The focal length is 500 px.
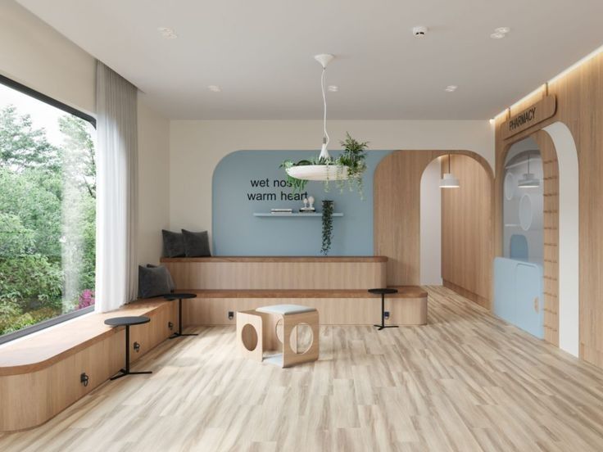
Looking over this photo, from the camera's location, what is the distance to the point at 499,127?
24.0ft

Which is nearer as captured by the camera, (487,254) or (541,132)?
(541,132)

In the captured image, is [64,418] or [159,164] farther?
[159,164]

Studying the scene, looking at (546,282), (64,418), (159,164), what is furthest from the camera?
(159,164)

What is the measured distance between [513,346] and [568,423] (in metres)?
2.17

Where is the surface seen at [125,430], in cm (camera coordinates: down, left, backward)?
(133, 115, -327)

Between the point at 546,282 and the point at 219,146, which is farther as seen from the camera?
the point at 219,146

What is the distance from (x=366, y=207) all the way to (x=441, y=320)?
6.53 ft

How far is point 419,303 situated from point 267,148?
319 centimetres

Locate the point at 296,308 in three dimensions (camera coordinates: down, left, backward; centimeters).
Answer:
(82, 5, -501)

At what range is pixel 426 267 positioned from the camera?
10.6 metres

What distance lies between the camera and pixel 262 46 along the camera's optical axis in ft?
14.4

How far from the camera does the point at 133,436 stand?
3.16 meters

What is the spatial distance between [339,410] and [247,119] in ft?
16.5

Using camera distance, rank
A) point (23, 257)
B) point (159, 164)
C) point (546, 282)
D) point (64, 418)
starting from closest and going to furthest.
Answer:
point (64, 418) → point (23, 257) → point (546, 282) → point (159, 164)

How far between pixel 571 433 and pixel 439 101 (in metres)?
4.33

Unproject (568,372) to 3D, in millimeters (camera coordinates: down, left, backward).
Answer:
(1329, -2409, -4523)

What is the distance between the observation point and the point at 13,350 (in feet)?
12.0

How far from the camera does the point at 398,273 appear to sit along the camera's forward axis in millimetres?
7660

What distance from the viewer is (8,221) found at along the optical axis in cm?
392

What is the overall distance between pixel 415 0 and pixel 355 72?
1709 mm

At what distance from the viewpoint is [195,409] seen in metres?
3.66

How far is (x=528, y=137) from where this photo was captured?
630 centimetres
